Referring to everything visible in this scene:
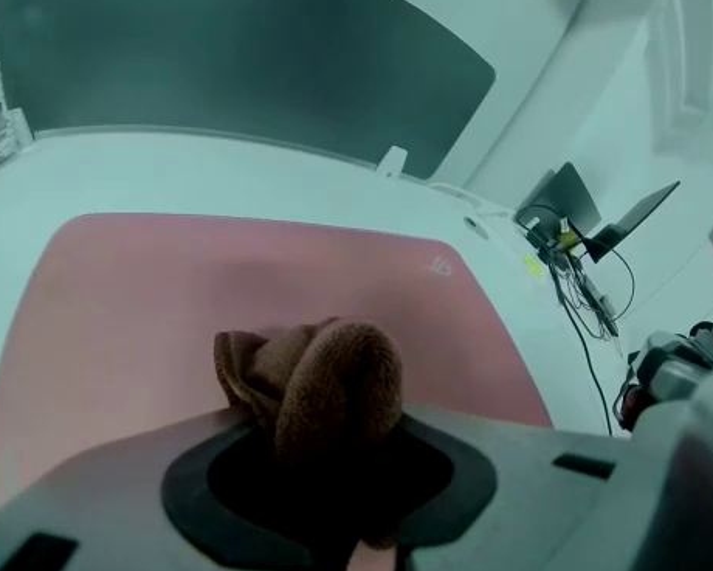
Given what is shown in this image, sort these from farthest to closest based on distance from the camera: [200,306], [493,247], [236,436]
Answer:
1. [493,247]
2. [200,306]
3. [236,436]

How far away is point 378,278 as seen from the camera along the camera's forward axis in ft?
0.709

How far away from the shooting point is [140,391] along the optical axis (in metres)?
0.084

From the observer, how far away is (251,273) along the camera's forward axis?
0.159 m

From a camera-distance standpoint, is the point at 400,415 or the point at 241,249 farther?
the point at 241,249

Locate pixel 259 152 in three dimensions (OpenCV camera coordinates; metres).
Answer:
(-0.128, -0.183, 0.277)

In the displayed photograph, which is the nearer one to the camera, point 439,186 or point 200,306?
point 200,306

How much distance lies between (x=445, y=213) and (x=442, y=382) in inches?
13.27

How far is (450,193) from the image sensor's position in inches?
20.17

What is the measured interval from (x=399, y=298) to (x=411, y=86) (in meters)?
0.310

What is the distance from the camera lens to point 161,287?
0.121 m

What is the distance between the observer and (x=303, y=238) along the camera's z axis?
20.6cm

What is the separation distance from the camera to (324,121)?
293 mm

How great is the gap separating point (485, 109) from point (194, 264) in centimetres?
86.7

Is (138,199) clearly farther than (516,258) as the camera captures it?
No

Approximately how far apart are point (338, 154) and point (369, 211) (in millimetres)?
134

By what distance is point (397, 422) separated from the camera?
3.03 inches

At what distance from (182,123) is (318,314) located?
310mm

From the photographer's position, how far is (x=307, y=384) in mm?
68

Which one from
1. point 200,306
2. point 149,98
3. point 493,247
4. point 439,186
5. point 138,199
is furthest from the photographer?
point 439,186

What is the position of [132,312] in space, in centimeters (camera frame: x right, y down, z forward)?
(-13.3, 1.6, 10.3)

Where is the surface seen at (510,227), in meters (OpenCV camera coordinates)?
(0.358, -0.133, 0.493)

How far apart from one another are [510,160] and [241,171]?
846 mm
